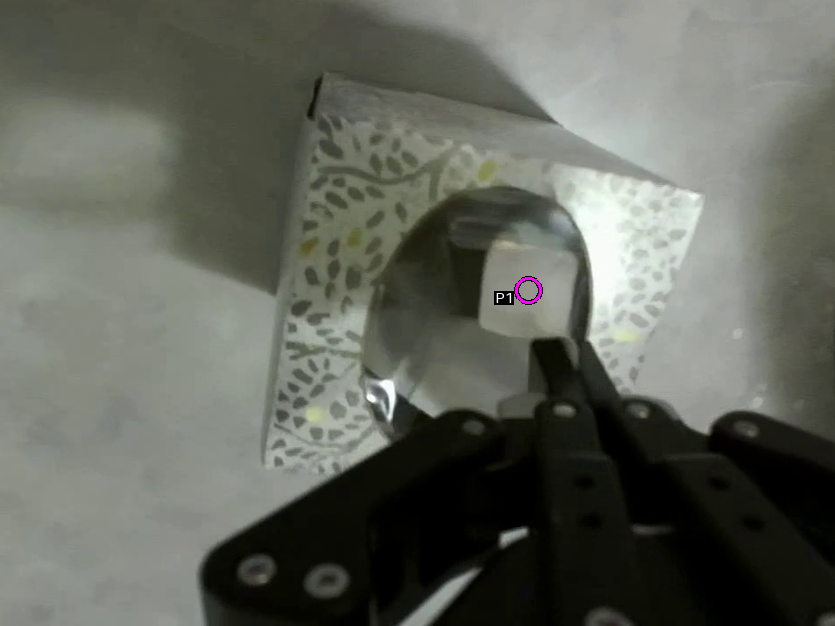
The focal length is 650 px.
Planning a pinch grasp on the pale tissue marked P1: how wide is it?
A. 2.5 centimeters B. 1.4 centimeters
A
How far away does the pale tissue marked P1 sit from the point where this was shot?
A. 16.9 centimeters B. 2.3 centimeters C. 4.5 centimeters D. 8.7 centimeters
A
